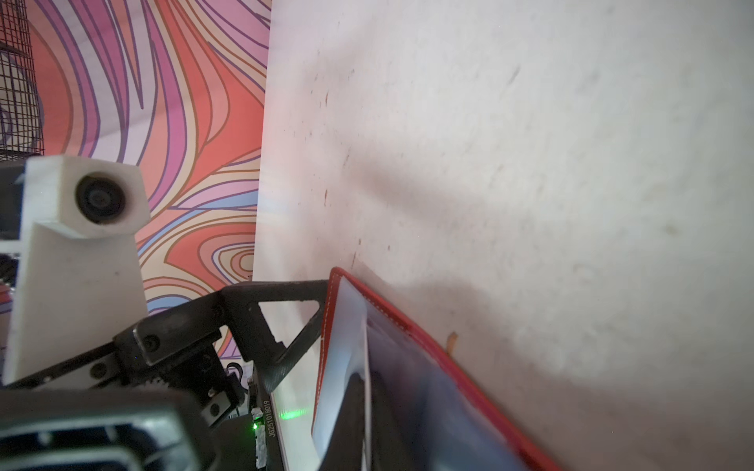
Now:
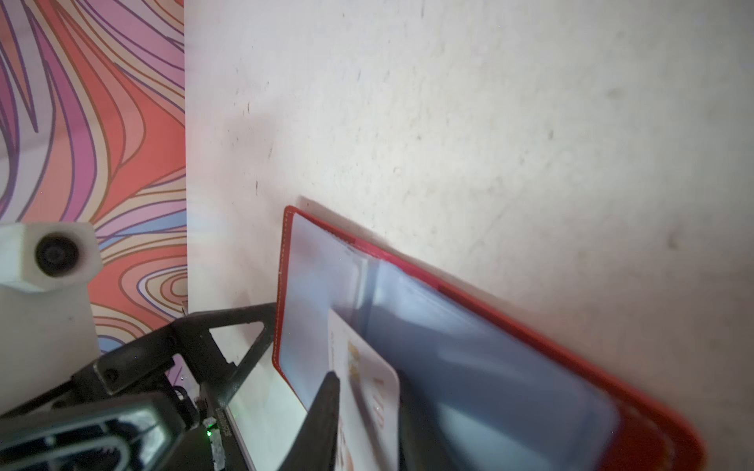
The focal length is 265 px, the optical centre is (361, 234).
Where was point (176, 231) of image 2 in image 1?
[248, 209]
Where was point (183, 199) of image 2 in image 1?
[256, 179]
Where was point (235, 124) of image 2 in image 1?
[310, 116]
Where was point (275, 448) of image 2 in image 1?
out of view
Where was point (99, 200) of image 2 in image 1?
[187, 174]
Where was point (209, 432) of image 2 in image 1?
[255, 425]
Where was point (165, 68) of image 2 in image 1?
[251, 46]
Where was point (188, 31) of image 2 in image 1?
[275, 6]
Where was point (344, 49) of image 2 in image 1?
[486, 24]
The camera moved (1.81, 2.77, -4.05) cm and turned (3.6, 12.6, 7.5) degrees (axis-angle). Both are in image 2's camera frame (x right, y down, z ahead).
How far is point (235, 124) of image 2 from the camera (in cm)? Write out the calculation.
In image 1: (310, 116)
Lens distortion: small
Corrected for the turn = (310, 116) rotated by (-3.6, -12.6, -7.5) degrees = (233, 139)
Parallax in y = 139 - 124 = 15 px
Pixels from centre = 139 - 234 = -95 px
Depth = (focal length * move down - pixels from centre * move ahead) / parallax = (265 * 2.77 - (-95) * (-4.05)) / 15 = (734.05 - 384.75) / 15 = 349.3 / 15 = 23.3 cm
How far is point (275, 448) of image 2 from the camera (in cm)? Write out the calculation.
In image 1: out of view, so can't triangulate
Estimated depth ~ 20.2 cm
